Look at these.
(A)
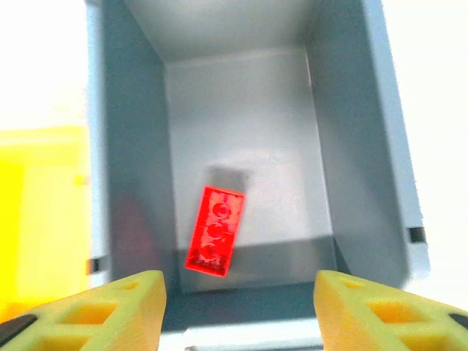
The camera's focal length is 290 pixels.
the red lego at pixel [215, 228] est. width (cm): 3.2
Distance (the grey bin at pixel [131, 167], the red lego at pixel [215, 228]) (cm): 8.2
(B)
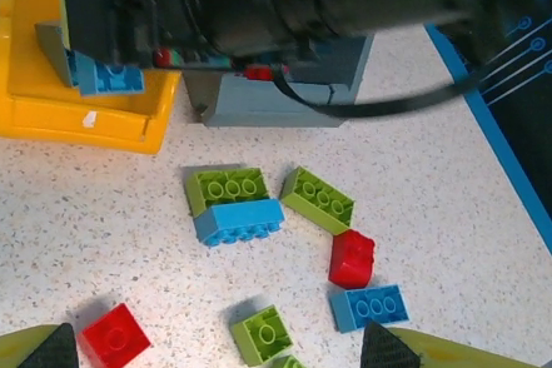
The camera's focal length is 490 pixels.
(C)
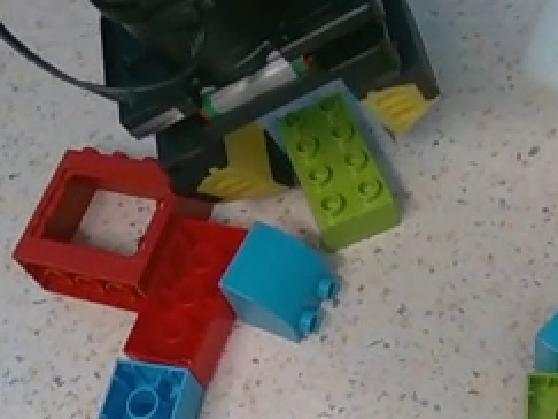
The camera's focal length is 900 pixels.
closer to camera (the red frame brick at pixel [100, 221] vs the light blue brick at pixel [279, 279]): light blue brick
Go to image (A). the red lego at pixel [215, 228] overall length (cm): 6.5
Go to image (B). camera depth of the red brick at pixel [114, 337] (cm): 29.4
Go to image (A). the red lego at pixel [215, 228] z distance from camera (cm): 21.8
